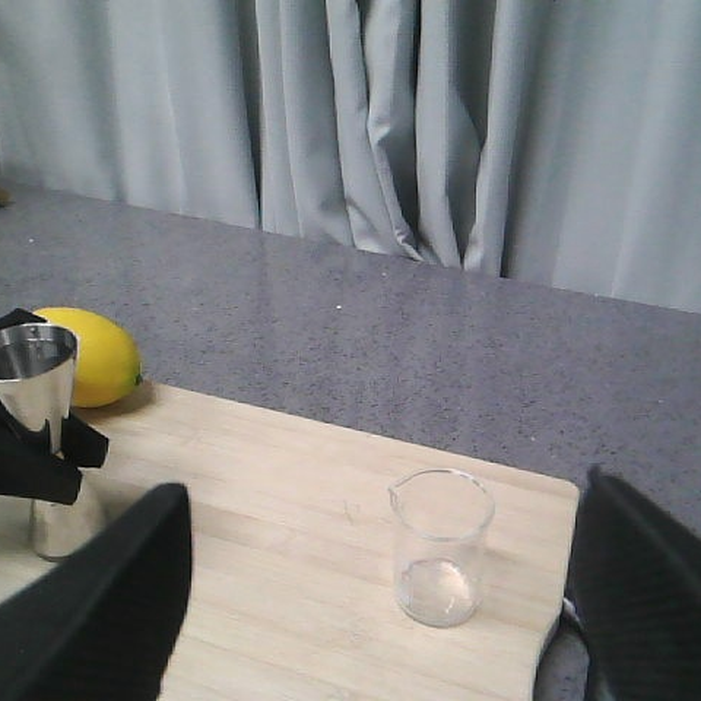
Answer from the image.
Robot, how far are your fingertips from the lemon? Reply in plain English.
approx 0.388m
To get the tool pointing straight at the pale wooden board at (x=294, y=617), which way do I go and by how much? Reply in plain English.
Slide 0.047m to the left and 0.178m down.
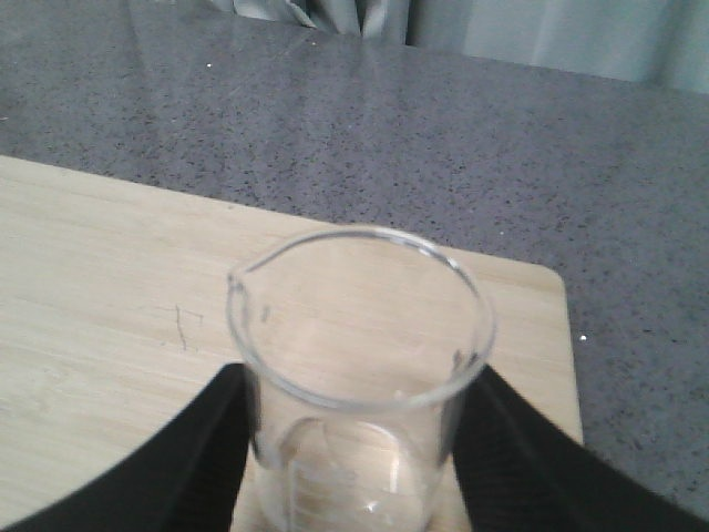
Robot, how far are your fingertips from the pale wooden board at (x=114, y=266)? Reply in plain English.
approx 0.116m
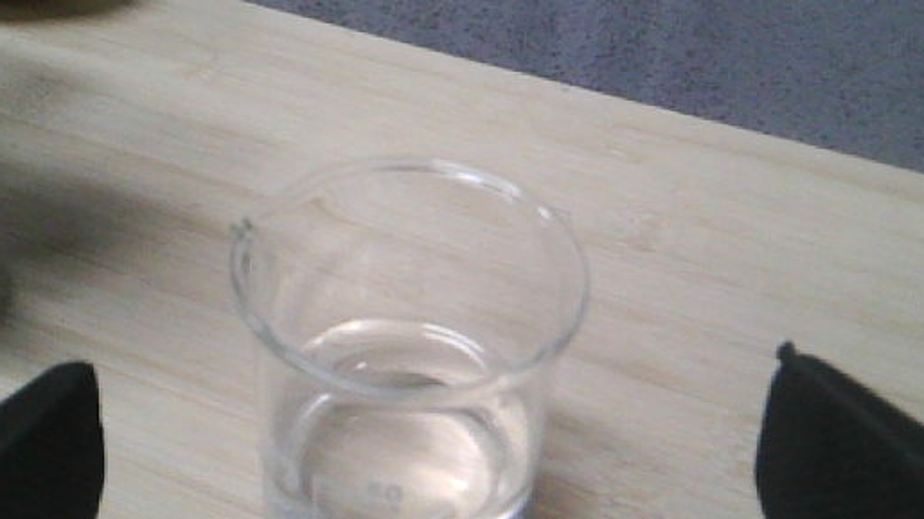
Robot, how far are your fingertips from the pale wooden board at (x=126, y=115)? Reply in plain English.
approx 0.167m
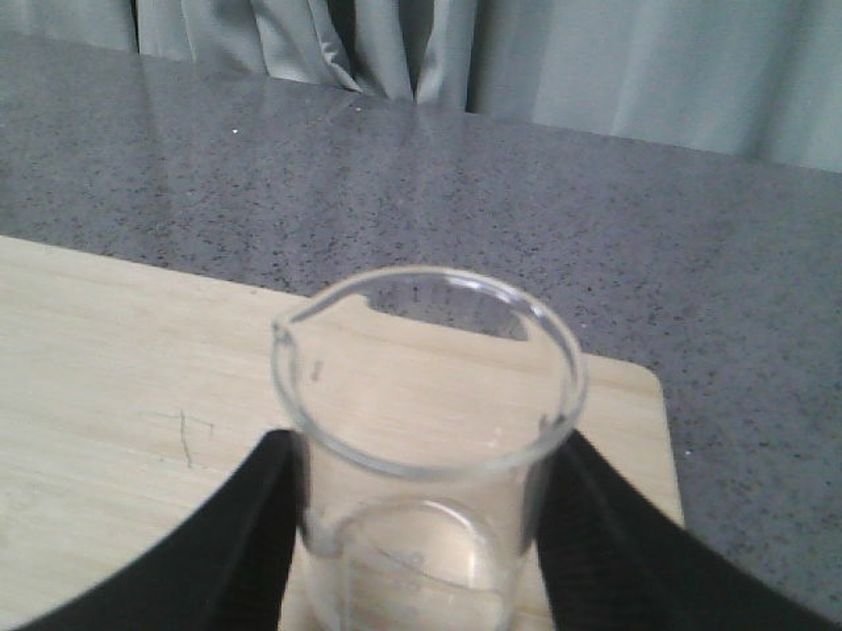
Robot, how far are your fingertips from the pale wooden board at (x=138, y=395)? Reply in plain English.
approx 0.094m
